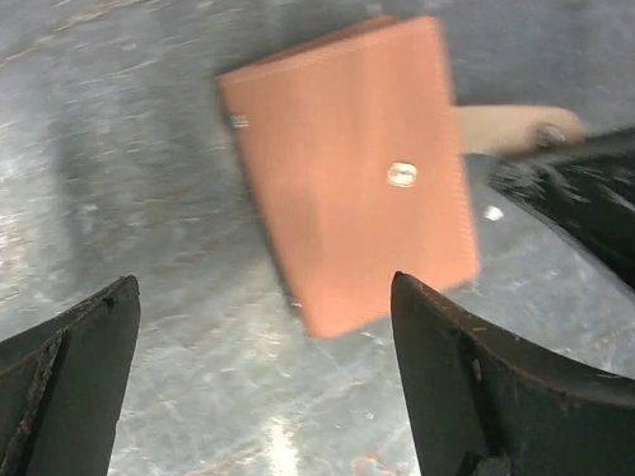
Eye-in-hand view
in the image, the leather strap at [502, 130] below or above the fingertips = Above
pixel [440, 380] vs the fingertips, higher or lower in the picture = Lower
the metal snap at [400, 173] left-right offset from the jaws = Right by 5 centimeters
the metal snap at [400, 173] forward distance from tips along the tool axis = 5 centimeters
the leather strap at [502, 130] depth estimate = 19 centimeters
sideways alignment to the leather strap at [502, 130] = Right by 9 centimeters
